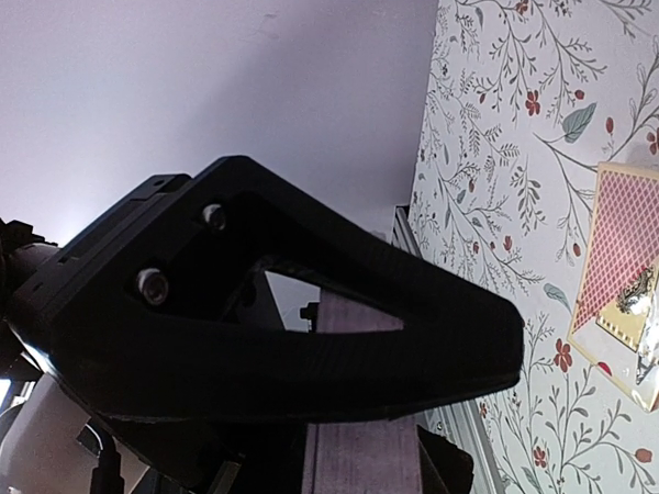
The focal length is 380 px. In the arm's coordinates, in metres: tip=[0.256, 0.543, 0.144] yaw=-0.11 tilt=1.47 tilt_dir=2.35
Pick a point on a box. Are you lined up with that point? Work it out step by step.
Box: pixel (638, 314)
Going straight down, the gripper lands at: (652, 383)
Offset right in the image: about -0.006 m
Offset up in the image: about 0.028 m
Image right, in the arm's axes = (cos(yaw), sin(yaw)) = (cos(-0.11), sin(-0.11)) = (0.994, -0.110)
Image up, in the arm's axes = (-sin(yaw), cos(yaw)) = (0.110, 0.994)
Move = offset right * image right + offset up * image up = -0.006 * (0.994, -0.110) + 0.028 * (0.110, 0.994) = (-0.003, 0.028) m
Goal = tip + move = (0.256, 0.543) + (-0.003, 0.028) = (0.253, 0.571) m
Distance to move = sqrt((-0.003)^2 + 0.028^2) = 0.028 m
Lined up (within 0.02 m)? 0.028 >= 0.02, so no
